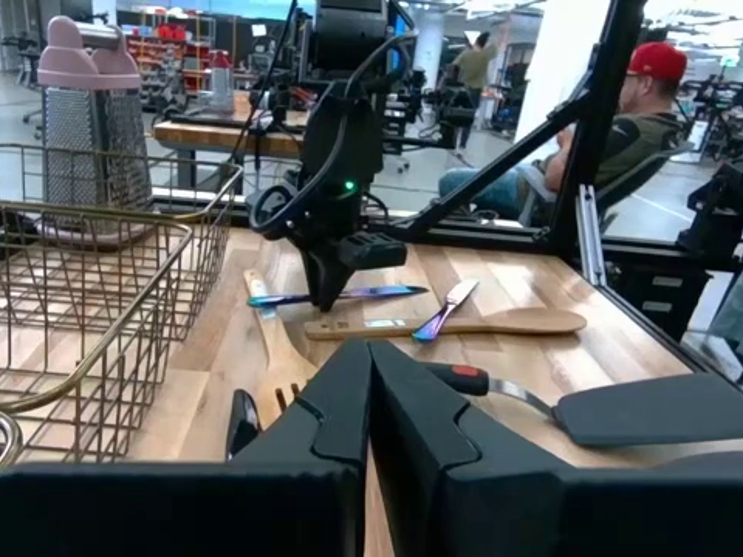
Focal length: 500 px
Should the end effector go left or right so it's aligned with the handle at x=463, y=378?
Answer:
right
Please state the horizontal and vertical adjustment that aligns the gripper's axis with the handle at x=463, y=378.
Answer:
right: 9.7 cm, then down: 14.7 cm
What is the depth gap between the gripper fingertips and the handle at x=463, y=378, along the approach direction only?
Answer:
24.5 cm
